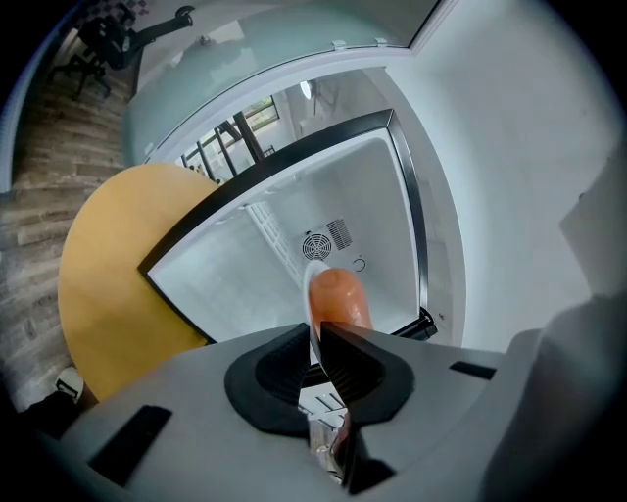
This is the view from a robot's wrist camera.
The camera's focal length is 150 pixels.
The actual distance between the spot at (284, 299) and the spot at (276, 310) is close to 5.4 cm.
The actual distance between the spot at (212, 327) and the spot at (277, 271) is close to 22.6 cm.
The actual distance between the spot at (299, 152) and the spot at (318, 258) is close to 30.7 cm.
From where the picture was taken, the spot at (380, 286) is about 40.7 cm away.
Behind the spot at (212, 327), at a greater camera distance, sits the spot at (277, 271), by 17.3 cm.
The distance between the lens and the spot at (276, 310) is 47.7 cm.
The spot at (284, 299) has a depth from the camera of 46.7 cm.
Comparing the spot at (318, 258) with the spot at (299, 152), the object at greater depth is the spot at (318, 258).
